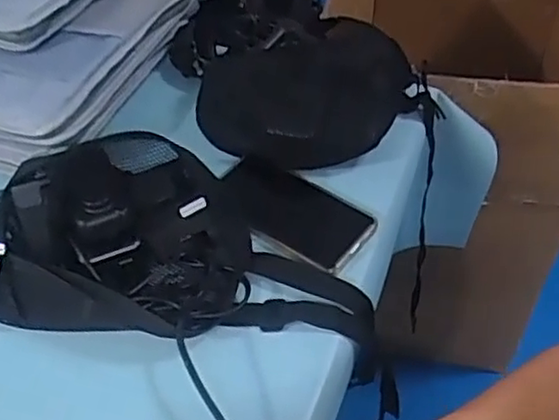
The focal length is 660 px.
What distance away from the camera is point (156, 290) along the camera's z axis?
582mm

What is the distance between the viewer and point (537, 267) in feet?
3.54

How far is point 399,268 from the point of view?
1067 millimetres

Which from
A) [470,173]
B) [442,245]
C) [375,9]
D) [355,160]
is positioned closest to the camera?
[355,160]

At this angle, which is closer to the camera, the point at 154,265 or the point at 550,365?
the point at 550,365

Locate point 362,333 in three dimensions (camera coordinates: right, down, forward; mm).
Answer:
(73, 108, 567)

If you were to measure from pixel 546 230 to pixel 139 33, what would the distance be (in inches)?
25.82

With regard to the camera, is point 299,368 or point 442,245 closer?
point 299,368

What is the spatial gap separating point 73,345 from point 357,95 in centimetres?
36.0

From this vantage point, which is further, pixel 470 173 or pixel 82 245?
pixel 470 173

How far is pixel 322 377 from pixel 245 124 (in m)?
0.28

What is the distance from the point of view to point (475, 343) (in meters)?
1.27

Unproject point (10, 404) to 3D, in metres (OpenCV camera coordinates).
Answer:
(-0.211, 0.154, 0.535)

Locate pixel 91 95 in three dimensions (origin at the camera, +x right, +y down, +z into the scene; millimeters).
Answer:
(-192, -118, 698)

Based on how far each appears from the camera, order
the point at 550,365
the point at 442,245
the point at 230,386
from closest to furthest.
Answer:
1. the point at 550,365
2. the point at 230,386
3. the point at 442,245

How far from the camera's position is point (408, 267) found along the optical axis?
42.03 inches

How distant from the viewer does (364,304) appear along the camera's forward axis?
0.58 meters

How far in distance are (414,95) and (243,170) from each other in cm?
20.6

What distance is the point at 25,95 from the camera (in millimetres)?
701

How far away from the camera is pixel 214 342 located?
55.1cm

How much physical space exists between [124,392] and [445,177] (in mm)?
542

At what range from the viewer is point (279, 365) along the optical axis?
1.768ft

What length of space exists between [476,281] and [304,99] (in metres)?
0.59
